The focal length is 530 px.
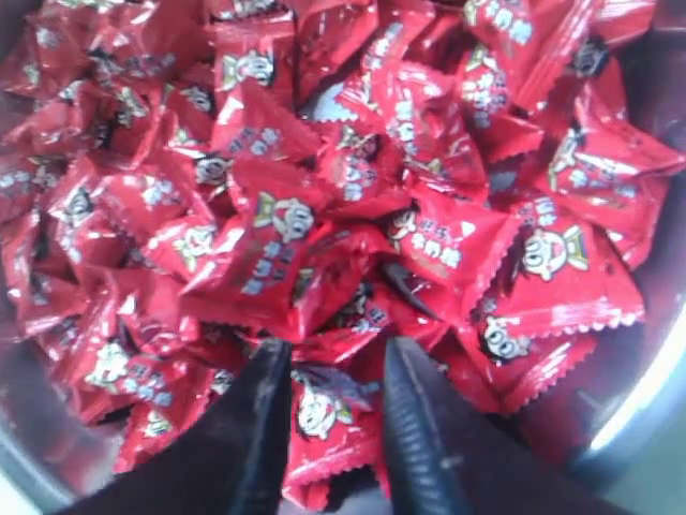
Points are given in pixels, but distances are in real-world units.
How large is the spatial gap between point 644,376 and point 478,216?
5.0cm

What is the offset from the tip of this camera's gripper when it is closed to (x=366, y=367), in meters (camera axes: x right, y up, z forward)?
(0.007, -0.002, 0.017)

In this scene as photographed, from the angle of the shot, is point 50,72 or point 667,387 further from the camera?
point 50,72

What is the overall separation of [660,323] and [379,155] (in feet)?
0.267

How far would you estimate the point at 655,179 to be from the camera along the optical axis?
114 mm

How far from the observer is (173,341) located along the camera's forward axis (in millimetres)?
136

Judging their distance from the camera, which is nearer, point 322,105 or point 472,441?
point 472,441

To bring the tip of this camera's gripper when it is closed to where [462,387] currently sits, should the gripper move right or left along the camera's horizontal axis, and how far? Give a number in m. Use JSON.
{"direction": "right", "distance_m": 0.031}

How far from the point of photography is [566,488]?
2.50 inches

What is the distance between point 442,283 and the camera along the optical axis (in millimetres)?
137

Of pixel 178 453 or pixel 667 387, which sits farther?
pixel 667 387

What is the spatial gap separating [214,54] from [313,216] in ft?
0.225

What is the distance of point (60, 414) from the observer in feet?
0.545

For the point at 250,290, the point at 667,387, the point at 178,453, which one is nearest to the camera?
the point at 178,453

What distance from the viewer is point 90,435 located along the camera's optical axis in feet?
0.537

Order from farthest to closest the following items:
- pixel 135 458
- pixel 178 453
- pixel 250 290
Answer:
pixel 135 458 → pixel 250 290 → pixel 178 453

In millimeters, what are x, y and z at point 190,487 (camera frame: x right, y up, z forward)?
(-18, -30, 64)

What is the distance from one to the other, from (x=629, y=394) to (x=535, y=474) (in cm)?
5.1

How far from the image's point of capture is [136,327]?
138mm

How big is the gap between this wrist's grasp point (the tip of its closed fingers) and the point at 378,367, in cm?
1.9

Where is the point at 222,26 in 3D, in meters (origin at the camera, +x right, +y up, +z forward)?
(-0.034, 0.060, 0.152)

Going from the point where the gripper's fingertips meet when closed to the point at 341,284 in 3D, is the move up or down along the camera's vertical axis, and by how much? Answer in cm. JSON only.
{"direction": "up", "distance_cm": 1.9}

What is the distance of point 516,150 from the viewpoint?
130 mm

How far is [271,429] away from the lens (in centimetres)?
9.0

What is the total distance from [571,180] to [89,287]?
5.43 inches

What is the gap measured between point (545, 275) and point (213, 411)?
0.081m

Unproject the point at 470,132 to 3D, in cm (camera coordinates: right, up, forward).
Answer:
(3.3, 2.7, 13.6)
